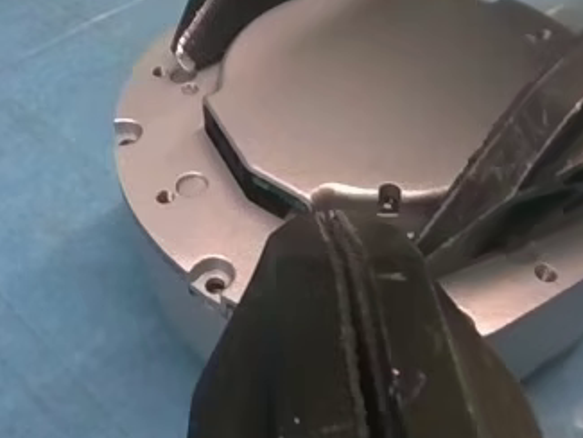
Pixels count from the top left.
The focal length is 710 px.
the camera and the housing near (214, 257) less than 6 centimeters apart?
nope
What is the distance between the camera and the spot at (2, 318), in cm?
Roughly 14.6 centimeters from the viewpoint.
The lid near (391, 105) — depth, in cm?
Maybe 11.5 centimeters.
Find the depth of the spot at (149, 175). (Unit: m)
Close to 0.120 meters.
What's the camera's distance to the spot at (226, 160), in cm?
Depth: 12.0 centimeters.
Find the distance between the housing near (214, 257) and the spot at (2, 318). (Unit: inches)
The distance is about 2.5 inches.
